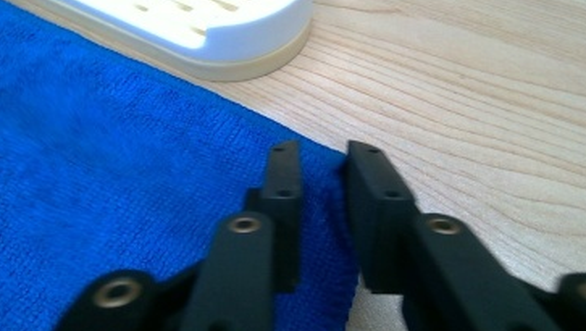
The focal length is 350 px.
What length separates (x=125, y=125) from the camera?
0.365 feet

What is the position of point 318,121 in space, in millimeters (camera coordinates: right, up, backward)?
(9, 16, -128)

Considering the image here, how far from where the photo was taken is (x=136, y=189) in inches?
3.79

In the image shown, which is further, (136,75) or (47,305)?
(136,75)

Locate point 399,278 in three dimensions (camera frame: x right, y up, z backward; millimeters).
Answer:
(23, -25, -77)

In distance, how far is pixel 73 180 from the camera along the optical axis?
98 mm

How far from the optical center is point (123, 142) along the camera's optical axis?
0.107 metres

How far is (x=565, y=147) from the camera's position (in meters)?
0.121

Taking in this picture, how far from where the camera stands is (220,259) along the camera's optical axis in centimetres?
6.1

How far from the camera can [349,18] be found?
15.3 cm

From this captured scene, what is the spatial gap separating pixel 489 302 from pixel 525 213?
0.072 metres

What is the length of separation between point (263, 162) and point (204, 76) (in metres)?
0.057

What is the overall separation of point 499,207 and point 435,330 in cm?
6.7

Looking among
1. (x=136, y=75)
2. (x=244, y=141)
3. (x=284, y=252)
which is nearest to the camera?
(x=284, y=252)

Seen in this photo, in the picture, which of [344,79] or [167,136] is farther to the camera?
[344,79]

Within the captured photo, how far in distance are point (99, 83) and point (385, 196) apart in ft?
0.351

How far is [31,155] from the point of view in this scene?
102 millimetres

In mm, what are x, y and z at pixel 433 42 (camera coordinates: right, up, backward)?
(59, 51, -145)

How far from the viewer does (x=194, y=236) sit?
0.295 ft

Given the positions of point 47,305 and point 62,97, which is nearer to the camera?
point 47,305

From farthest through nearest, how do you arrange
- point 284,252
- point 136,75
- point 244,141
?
1. point 136,75
2. point 244,141
3. point 284,252

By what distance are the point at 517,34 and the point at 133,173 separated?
159 millimetres

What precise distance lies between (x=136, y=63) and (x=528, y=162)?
0.143 meters
